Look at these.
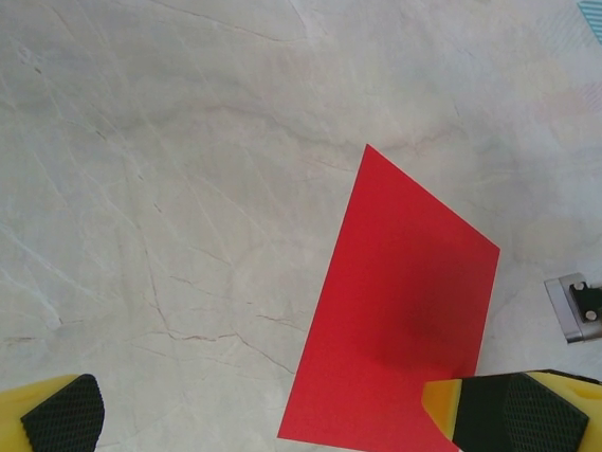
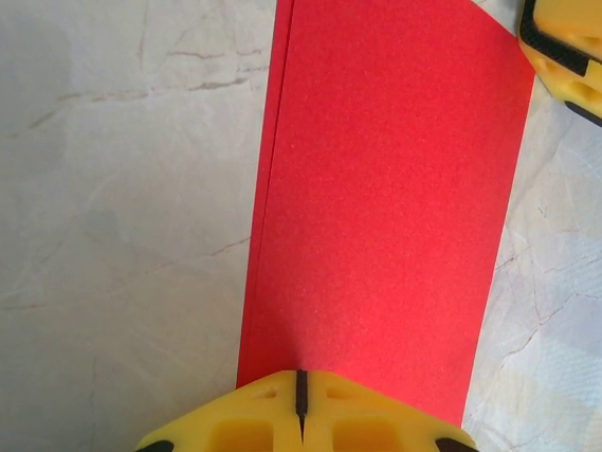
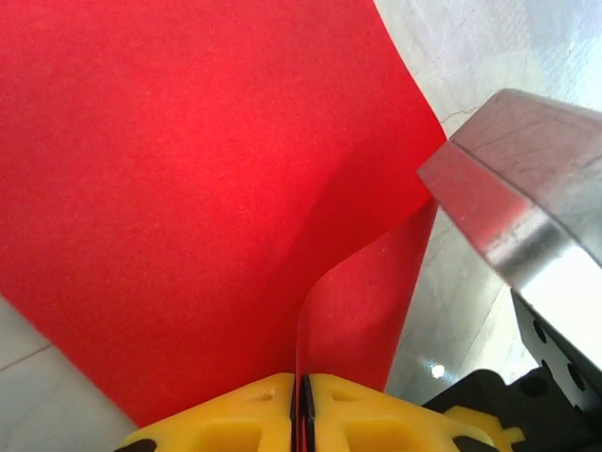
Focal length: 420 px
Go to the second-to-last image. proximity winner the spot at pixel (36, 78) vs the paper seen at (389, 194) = the spot at pixel (36, 78)
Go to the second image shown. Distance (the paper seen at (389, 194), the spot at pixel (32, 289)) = 7 cm
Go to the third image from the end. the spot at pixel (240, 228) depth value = 22 cm
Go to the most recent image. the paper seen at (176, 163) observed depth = 7 cm
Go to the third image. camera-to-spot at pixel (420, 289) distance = 13 cm
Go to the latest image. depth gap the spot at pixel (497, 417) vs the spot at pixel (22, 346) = 4 cm
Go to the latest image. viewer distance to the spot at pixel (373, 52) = 11 cm
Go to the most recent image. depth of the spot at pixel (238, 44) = 8 cm
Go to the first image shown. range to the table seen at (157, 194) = 19 cm
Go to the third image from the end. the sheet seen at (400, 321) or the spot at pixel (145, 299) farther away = the sheet seen at (400, 321)
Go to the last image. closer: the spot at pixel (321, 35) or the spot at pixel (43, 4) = the spot at pixel (43, 4)
